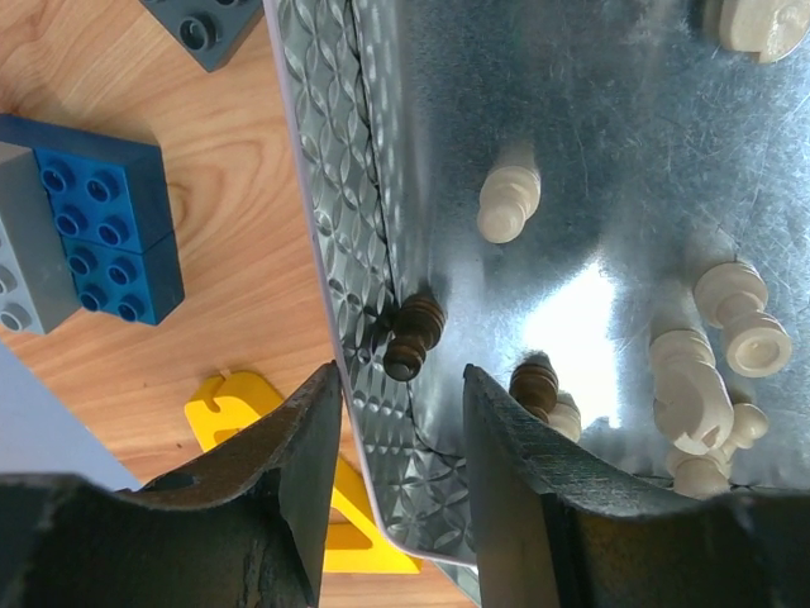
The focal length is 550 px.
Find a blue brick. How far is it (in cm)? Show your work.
Location: (101, 171)
Endpoints: (55, 219), (75, 129)
Apparent size = sqrt((75 - 55)^2 + (219 - 129)^2) = 92 px
Physical size ≈ 3.1 cm
Depth = focal length * physical size / apparent size = 550 * 3.1 / 92 = 18.5 cm
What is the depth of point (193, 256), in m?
0.206
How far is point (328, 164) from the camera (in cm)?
12.9
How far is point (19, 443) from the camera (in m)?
0.282
